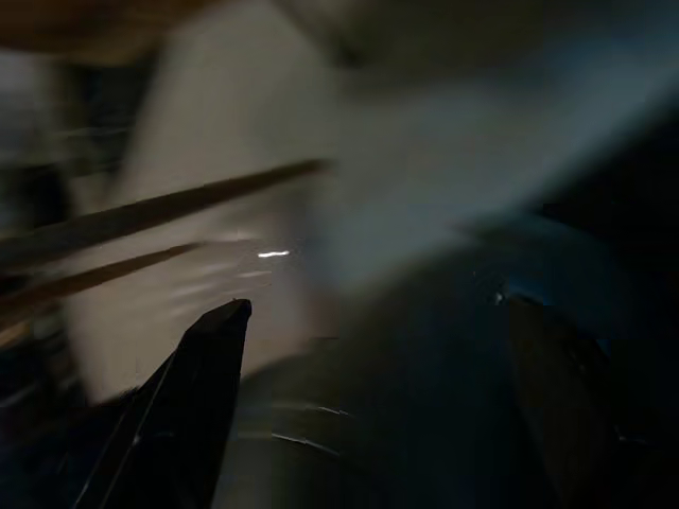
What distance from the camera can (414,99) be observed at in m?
0.827

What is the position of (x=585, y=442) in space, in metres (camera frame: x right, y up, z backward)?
(0.042, -0.033, -0.072)

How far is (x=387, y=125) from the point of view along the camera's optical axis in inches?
33.70

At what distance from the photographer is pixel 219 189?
2.342ft

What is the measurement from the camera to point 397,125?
843 mm

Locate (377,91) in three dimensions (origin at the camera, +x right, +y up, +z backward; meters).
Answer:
(0.075, 0.316, -0.856)

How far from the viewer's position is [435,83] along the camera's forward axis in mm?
814

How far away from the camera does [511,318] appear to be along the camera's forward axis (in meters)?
0.104

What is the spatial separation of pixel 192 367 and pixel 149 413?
11 millimetres

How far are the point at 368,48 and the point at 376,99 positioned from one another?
0.099 m

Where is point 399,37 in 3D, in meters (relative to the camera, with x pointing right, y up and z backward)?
(0.116, 0.415, -0.835)

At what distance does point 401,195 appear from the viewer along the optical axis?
0.833 meters

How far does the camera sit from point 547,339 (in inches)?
3.49

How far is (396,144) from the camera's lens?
33.21 inches
